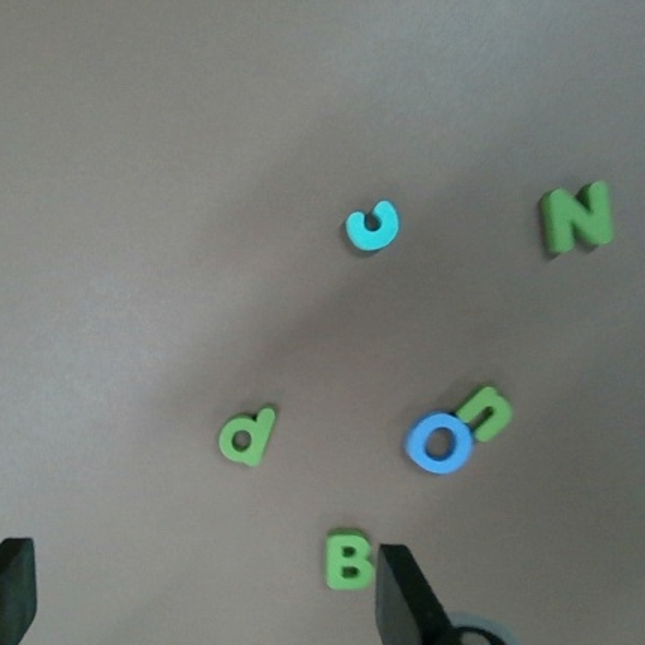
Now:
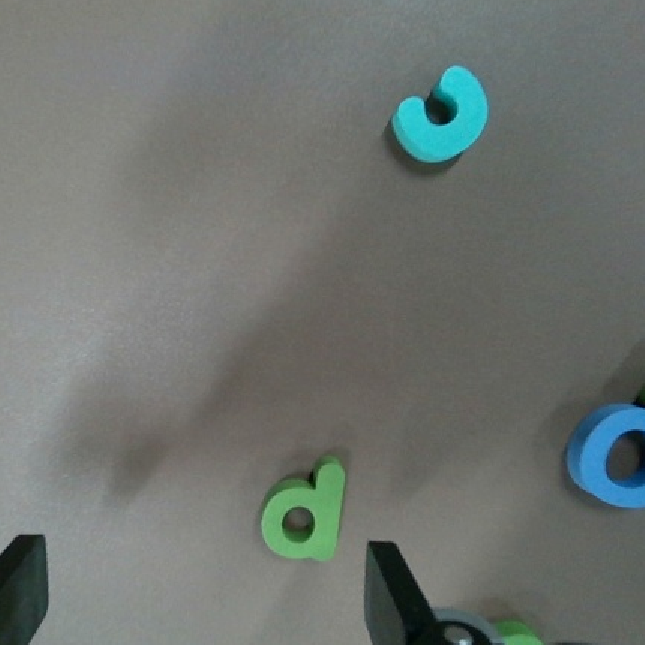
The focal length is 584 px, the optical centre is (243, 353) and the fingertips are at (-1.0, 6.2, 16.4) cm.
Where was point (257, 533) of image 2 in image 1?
[215, 442]
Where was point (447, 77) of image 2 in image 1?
[379, 205]
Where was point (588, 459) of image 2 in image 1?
[415, 439]
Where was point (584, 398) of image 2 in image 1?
[423, 404]
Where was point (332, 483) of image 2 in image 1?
[266, 421]
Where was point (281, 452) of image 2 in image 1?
[240, 397]
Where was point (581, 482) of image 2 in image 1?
[408, 451]
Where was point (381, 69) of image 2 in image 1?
[347, 191]
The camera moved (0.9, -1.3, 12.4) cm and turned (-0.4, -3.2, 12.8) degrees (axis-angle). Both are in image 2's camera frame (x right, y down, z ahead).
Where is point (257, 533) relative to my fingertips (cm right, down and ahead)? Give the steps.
Match in image 1: (215, 442)
Lens distortion: small
Corrected for the turn = (215, 442) rotated by (0.4, 3.2, -12.8) degrees = (267, 438)
Shift in y = 438 − 533 = -95 px
Pixels from centre = 438 − 353 = 85 px
Depth = (focal length × move down − pixels from centre × move ahead) / shift = (584 × (-1.3) − 85 × 12.4) / (-95) = (-759.2 − 1054) / (-95) = -1813.2 / (-95) = 19.1 cm
Right of the camera = (x − centre x) × depth / focal length = (257 − 243) × 19.1 / 584 = 0.5 cm
Down from the camera = (y − centre y) × depth / focal length = (533 − 353) × 19.1 / 584 = 5.9 cm
Offset = (right, down, depth) − fingertips = (0.5, 5.9, 19.1) − (-1.0, 6.2, 16.4) = (1.5, -0.3, 2.7) cm
Is that point where the fingertips would close? no
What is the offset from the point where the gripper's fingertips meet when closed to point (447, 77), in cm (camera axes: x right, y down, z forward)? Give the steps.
Match in image 1: (379, 205)
Lens distortion: small
Corrected for the turn = (379, 205) rotated by (0.4, 3.2, -12.8) degrees = (376, 168)
Shift in y = 168 − 77 = 91 px
Pixels from centre = 168 − 353 = -185 px
Depth = (focal length × move down − pixels from centre × move ahead) / shift = (584 × (-1.3) − (-185) × 12.4) / 91 = (-759.2 − (-2294)) / 91 = 1534.8 / 91 = 16.9 cm
Right of the camera = (x − centre x) × depth / focal length = (447 − 243) × 16.9 / 584 = 5.9 cm
Down from the camera = (y − centre y) × depth / focal length = (77 − 353) × 16.9 / 584 = -8.0 cm
Offset = (right, down, depth) − fingertips = (5.9, -8.0, 16.9) − (-1.0, 6.2, 16.4) = (6.9, -14.2, 0.5) cm
Is that point where the fingertips would close? no
